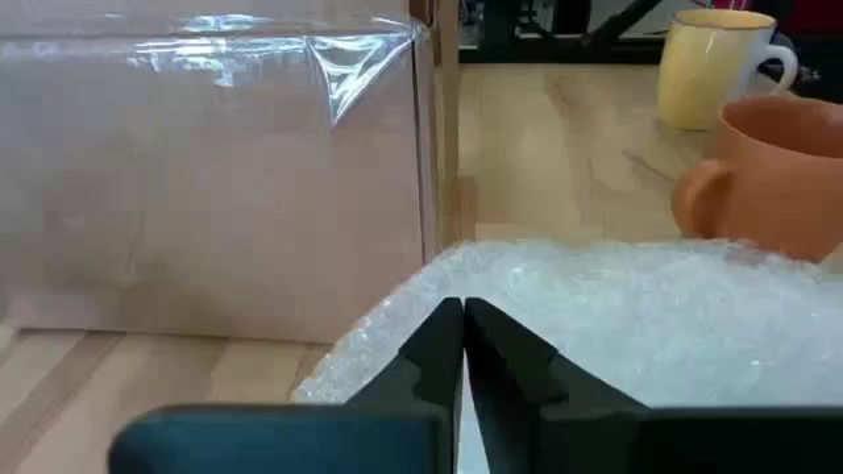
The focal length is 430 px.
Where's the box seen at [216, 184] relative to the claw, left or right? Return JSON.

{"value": "left"}

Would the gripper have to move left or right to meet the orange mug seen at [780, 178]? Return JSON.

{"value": "right"}

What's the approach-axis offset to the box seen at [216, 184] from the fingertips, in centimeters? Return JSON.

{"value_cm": 9.3}

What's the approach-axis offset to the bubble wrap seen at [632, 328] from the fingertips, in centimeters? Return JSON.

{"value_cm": 8.4}

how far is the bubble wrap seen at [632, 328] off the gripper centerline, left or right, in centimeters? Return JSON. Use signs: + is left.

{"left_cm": -9.1}

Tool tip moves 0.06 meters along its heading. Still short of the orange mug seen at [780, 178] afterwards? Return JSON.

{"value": true}

